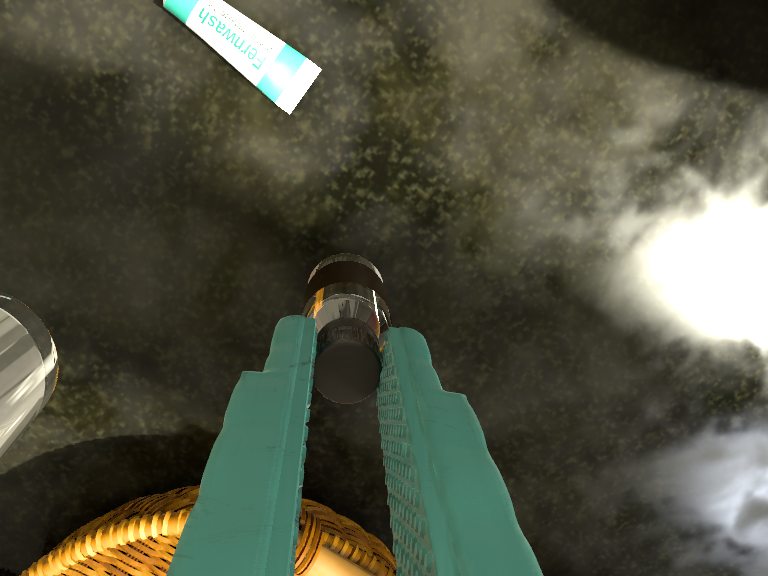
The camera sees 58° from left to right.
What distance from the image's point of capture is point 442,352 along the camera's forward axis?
0.294 meters

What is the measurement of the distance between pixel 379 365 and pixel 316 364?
0.72 inches

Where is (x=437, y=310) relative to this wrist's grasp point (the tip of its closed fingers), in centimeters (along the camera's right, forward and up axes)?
(3.3, 8.1, 1.2)

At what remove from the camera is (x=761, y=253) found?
29.0cm

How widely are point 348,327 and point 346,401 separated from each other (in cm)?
2.2

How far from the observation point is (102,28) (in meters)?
0.251

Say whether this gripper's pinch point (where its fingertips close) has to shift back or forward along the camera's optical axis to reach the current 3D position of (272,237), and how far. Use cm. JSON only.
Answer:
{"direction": "forward", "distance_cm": 6.9}

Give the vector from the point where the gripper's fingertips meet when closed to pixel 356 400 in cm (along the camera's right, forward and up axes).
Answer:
(0.3, -0.3, -1.2)

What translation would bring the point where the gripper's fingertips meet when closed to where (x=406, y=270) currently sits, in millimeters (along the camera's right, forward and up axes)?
(20, 76, 28)

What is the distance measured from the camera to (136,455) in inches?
11.75

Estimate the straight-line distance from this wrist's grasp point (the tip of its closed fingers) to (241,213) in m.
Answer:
0.094

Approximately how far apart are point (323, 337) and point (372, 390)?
22 millimetres

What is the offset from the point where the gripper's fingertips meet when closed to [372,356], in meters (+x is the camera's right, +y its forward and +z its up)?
(0.008, -0.007, 0.002)

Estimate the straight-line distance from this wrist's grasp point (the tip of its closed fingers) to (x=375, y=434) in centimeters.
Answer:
10.5

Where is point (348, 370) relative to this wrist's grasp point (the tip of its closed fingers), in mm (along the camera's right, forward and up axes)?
(1, -6, -3)

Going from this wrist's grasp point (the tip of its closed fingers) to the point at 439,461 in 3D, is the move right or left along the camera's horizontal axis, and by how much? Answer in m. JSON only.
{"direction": "right", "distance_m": 0.021}

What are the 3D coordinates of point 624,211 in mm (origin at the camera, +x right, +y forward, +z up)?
(98, 281, 31)

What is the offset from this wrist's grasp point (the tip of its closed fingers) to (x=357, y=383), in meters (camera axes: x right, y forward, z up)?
(0.003, -0.004, -0.007)

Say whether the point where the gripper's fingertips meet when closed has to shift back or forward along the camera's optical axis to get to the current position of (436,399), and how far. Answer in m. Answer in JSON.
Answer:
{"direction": "back", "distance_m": 0.051}

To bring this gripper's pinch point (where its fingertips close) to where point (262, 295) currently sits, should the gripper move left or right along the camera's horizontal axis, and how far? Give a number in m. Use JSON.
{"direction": "left", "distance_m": 0.039}
